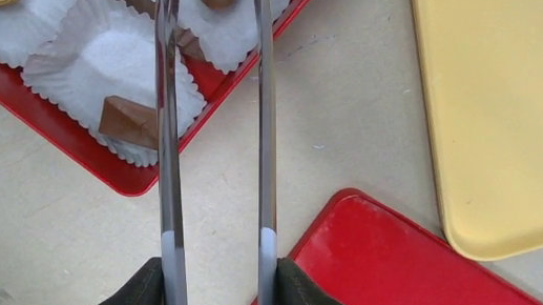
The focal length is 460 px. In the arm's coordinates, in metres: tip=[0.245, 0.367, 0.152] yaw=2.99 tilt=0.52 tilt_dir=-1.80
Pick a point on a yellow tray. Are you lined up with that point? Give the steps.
Yellow tray: pixel (540, 27)
Spot straight below the gripper: (213, 160)
Gap right in the picture: about 0.183 m
Gap up in the picture: about 0.075 m
Picture right, in the arm's axes = (cos(yaw), sin(yaw)) = (cos(2.99), sin(2.99)) = (-0.989, 0.151)
Picture up, in the arm's axes = (-sin(yaw), cos(yaw)) = (-0.151, -0.989)
Move = gap right * picture right + gap up * picture up = 0.183 * (-0.989, 0.151) + 0.075 * (-0.151, -0.989) = (-0.192, -0.047) m
Goal = tip + move = (0.245, 0.367) + (-0.192, -0.047) = (0.053, 0.320) m
Length of the move = sqrt((-0.192)^2 + (-0.047)^2) = 0.198 m
Lined up (within 0.02 m)? 0.198 >= 0.02, so no
